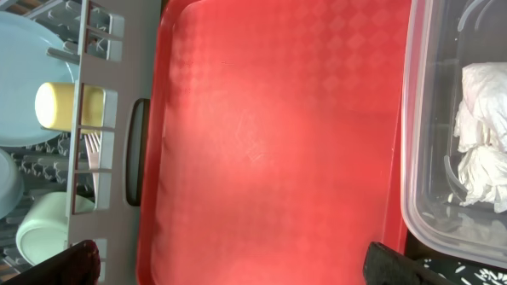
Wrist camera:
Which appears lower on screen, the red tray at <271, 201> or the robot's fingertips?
the robot's fingertips
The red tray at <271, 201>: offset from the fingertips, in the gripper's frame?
right 2 in, down 4 in and forward 6 in
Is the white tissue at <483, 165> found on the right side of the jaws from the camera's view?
yes
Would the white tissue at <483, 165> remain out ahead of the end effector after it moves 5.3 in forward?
no
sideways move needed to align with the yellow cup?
left 8 in
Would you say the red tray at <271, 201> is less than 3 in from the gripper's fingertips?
no
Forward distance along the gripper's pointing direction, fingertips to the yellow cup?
10 in
